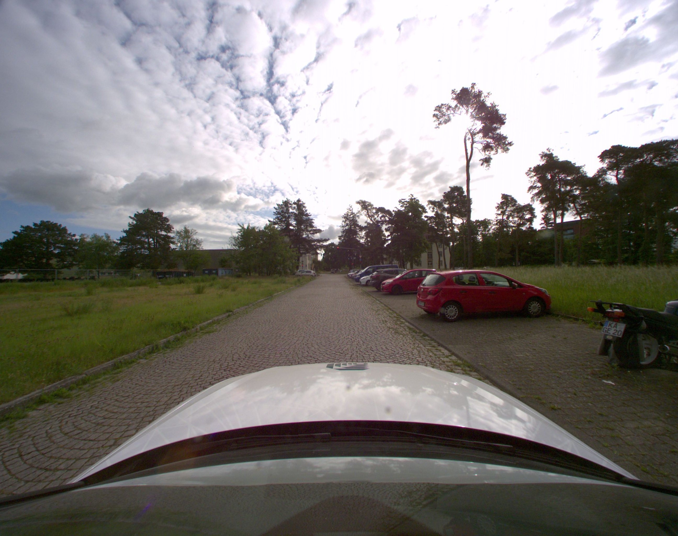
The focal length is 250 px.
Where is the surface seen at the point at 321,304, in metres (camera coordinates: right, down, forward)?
(-1.00, 1.64, 11.17)

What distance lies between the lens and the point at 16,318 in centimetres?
912

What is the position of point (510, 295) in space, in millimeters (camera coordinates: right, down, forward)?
(4884, 841, 7435)

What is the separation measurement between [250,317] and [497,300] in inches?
308

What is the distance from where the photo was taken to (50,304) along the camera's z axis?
13027mm

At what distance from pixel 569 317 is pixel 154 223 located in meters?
86.4

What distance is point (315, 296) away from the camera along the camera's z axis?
48.6ft

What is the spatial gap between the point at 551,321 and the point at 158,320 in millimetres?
11392

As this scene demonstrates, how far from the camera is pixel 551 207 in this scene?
4693 cm

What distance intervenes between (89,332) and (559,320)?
40.4 feet

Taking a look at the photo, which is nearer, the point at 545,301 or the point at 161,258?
the point at 545,301

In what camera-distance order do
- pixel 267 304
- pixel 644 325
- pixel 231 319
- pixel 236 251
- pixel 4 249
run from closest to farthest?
pixel 644 325 → pixel 231 319 → pixel 267 304 → pixel 236 251 → pixel 4 249

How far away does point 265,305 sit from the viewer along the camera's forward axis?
11647 millimetres

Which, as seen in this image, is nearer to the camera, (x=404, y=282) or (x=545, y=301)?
(x=545, y=301)

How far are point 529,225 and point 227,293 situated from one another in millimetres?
76996

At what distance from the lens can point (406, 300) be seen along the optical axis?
12575 millimetres

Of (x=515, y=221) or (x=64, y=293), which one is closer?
(x=64, y=293)

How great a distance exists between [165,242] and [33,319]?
7226 centimetres

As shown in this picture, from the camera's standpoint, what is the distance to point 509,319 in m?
7.26

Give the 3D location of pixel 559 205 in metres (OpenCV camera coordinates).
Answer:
(34.54, -9.69, 40.55)

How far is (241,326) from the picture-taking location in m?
7.31

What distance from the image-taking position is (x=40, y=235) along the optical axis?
67417mm

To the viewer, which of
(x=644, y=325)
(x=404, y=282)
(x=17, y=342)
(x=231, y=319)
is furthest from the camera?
(x=404, y=282)
